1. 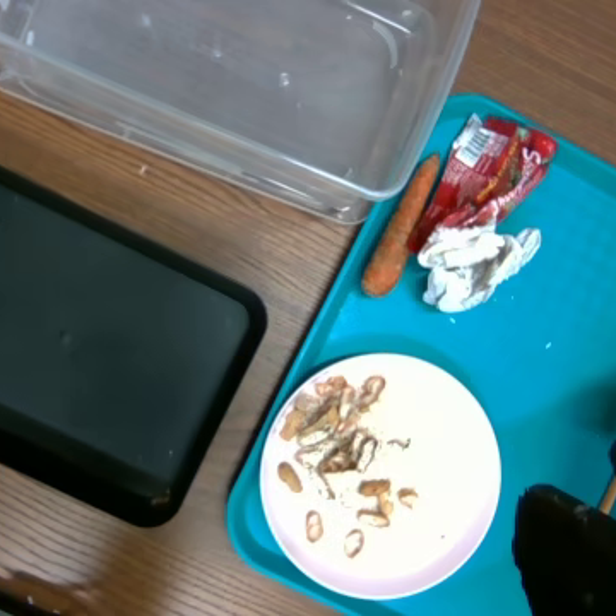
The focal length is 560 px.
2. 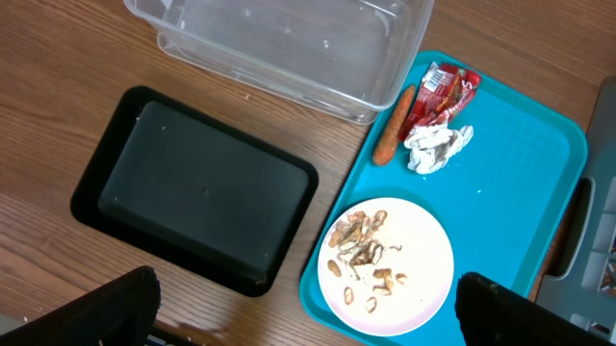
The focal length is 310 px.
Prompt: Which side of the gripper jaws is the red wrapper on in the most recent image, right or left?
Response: right

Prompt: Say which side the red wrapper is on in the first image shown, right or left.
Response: right

